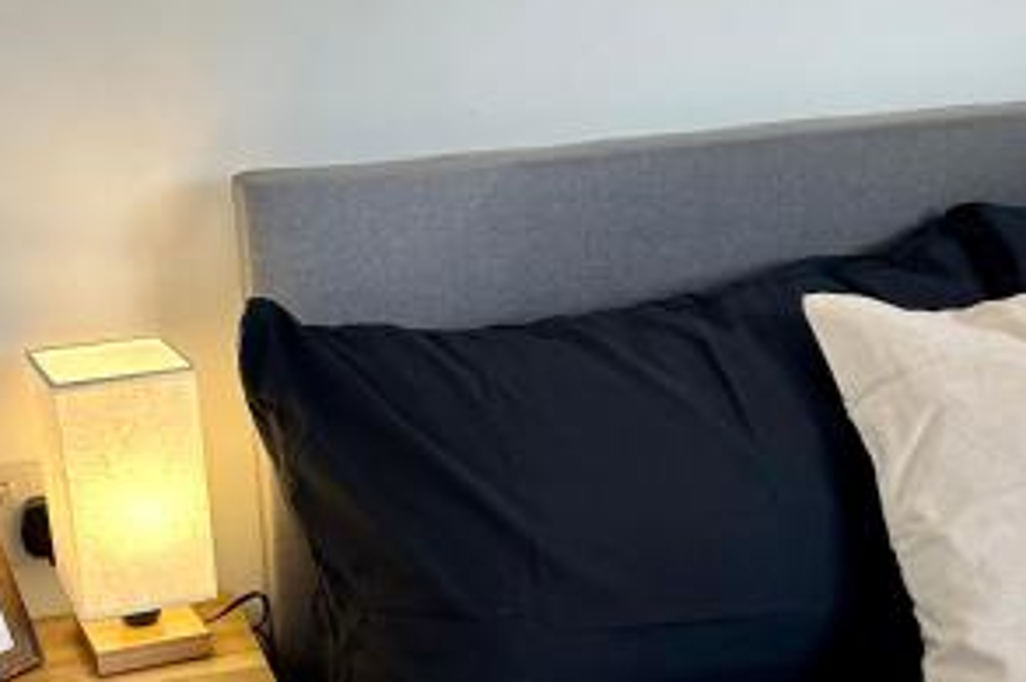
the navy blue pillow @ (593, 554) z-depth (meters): 2.0
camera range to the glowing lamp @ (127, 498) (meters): 2.1
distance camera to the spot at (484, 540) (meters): 2.0
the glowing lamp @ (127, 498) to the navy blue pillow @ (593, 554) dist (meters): 0.4
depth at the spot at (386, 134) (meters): 2.3
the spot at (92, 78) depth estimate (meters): 2.2
